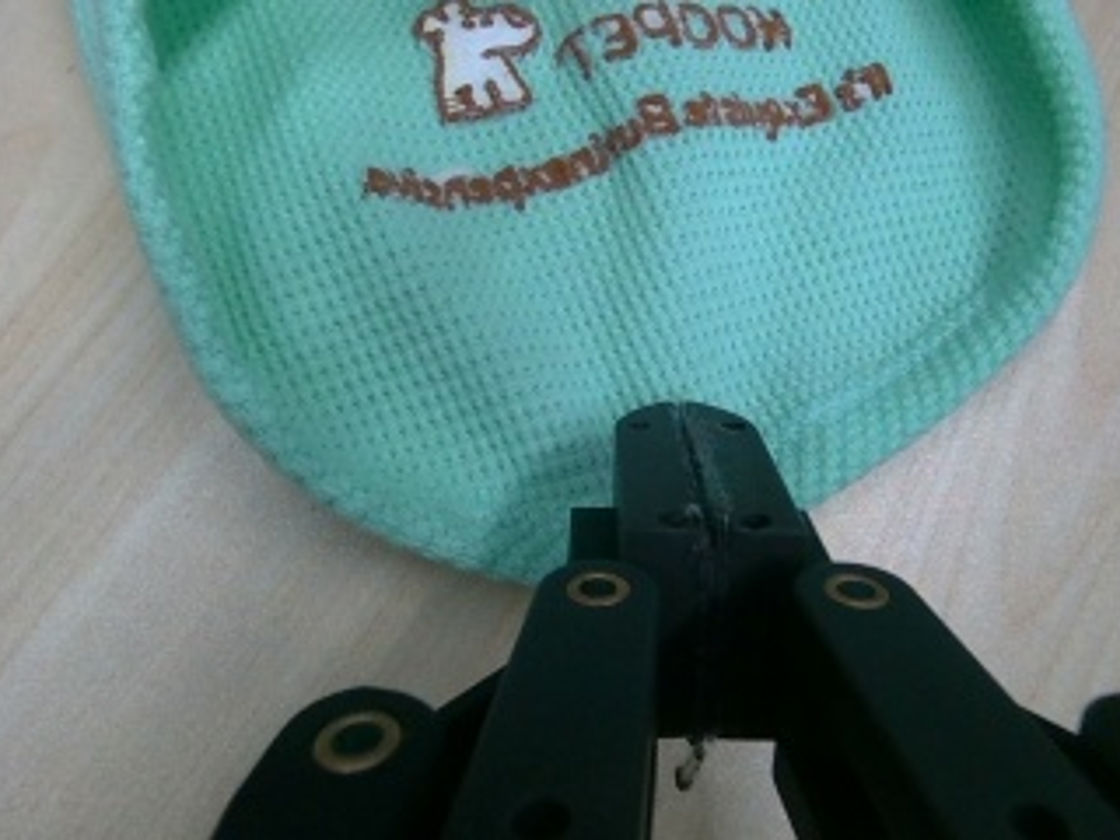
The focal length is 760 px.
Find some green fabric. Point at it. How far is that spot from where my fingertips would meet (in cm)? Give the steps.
Where the fingertips would meet: pixel (677, 470), depth ≈ 11.4 cm
Green fabric: pixel (799, 274), depth ≈ 11.4 cm
Ahead = object depth − fingertip depth = 11.4 − 11.4 = 0.0 cm
Right of the fingertips ≈ 1.8 cm
Down from the fingertips ≈ -2.9 cm
Straight-line distance = √(ahead² + right² + down²) = √(0.0² + 1.8² + (-2.9)²) = 3.4 cm
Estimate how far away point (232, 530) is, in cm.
10.6
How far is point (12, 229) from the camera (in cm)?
11.3
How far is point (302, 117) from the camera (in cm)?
10.0
